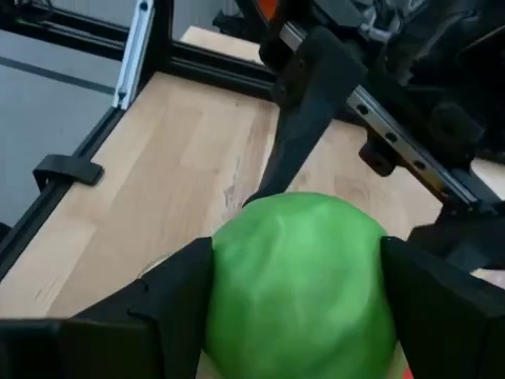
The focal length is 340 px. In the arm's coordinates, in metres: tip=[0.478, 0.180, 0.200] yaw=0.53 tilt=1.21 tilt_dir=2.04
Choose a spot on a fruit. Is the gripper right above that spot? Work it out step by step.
Fruit: pixel (227, 262)
Spot straight below the gripper: (293, 248)
Gap right in the image ≈ -0.021 m
Gap up in the image ≈ -0.010 m
Image right, in the arm's axes = (cos(yaw), sin(yaw)) = (cos(0.53), sin(0.53)) = (0.863, 0.506)
Image up, in the arm's axes = (-sin(yaw), cos(yaw)) = (-0.506, 0.863)
Move = gap right × image right + gap up × image up = -0.021 × (0.863, 0.506) + (-0.010) × (-0.506, 0.863) = (-0.013, -0.019) m
Goal = tip + move = (0.478, 0.180) + (-0.013, -0.019) = (0.465, 0.161) m
Length of the move = √((-0.013)² + (-0.019)²) = 0.023 m
Lined up (within 0.02 m)? 0.023 ≥ 0.02, so no
